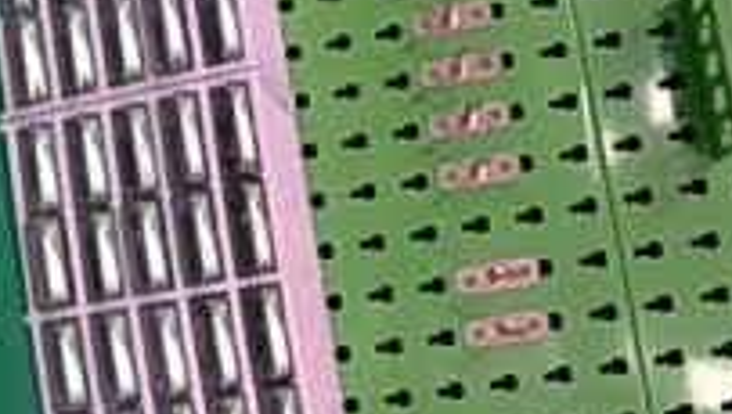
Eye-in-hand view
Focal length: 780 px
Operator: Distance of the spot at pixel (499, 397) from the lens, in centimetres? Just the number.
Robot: 72.3
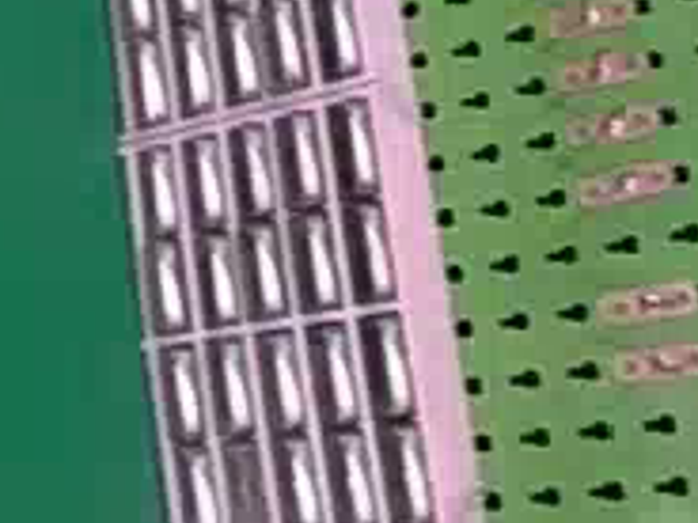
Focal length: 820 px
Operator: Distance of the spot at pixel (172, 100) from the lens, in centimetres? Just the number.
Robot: 66.2
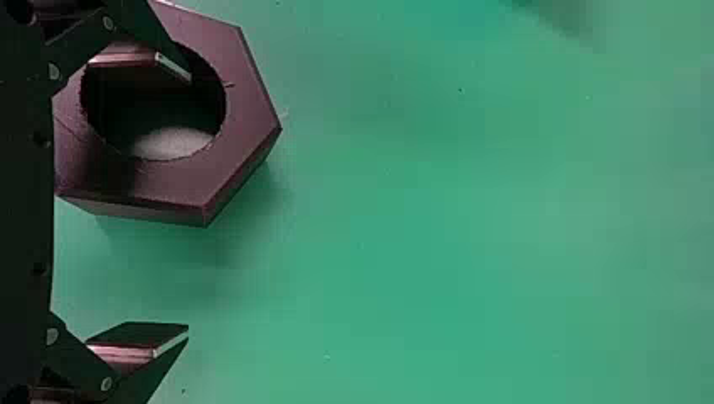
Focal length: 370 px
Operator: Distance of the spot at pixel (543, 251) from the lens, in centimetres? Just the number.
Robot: 27.7
